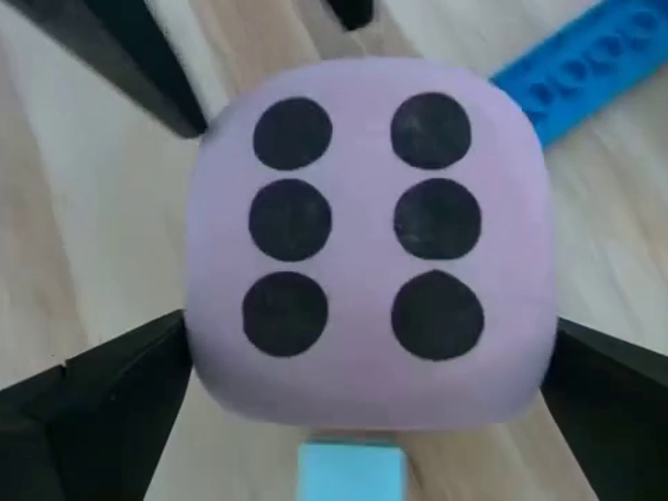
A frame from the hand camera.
Q1. Treating the picture as a map oriented with north at the top, which is further south: the pink die at [372, 298] or the small pale blue block at [351, 472]?
A1. the small pale blue block

Q2. If someone viewed this photo upside down, would the pink die at [372, 298] look higher than the small pale blue block at [351, 472] to them?
A2. no

